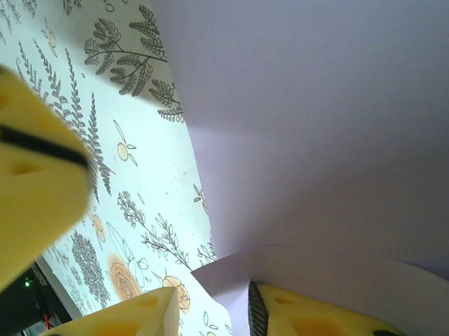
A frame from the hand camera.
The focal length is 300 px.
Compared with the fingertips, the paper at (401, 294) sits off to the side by 3.7 centimetres right.
